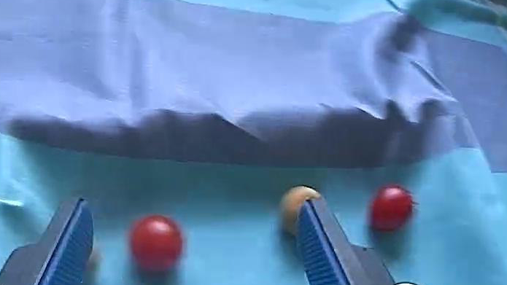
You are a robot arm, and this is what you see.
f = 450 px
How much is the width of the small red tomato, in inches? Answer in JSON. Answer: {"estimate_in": 1.0}
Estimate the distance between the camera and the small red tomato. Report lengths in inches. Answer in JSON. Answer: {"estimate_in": 8.0}
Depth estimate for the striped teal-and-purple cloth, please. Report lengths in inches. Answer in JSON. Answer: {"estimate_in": 12.2}
